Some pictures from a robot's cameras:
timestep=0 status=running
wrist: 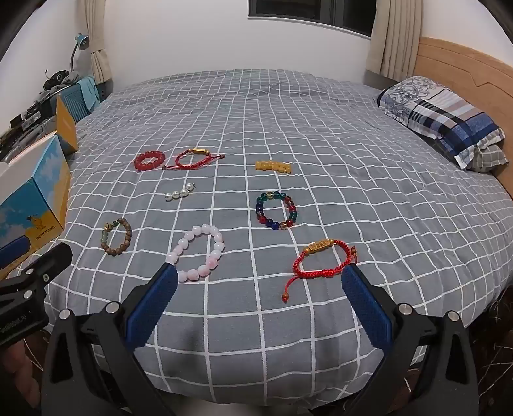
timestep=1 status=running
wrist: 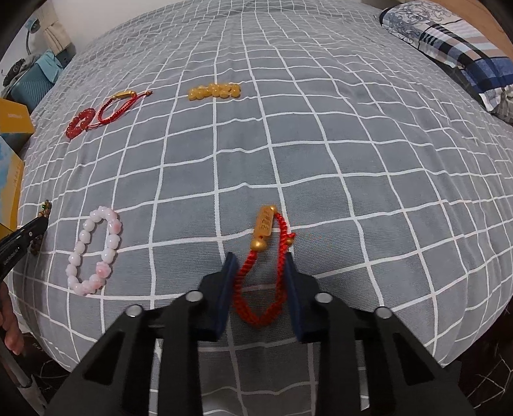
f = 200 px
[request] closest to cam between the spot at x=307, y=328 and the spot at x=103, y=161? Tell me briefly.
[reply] Looks like the spot at x=307, y=328.
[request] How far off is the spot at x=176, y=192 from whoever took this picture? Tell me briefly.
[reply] Depth: 14.7cm.
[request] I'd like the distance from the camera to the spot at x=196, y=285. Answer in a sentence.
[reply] The camera is 11.1cm from the spot at x=196, y=285.
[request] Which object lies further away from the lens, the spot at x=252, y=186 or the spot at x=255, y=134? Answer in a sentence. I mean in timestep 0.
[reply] The spot at x=255, y=134 is deeper.
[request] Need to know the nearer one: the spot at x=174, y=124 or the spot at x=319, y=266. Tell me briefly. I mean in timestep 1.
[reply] Looks like the spot at x=319, y=266.
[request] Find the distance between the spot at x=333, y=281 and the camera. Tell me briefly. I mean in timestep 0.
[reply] Depth: 18.8cm.
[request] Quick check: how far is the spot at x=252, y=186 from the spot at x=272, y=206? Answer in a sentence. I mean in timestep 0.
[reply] I'd say 5.1cm.
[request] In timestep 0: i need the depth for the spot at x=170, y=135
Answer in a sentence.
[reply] The spot at x=170, y=135 sits about 45.4cm away.
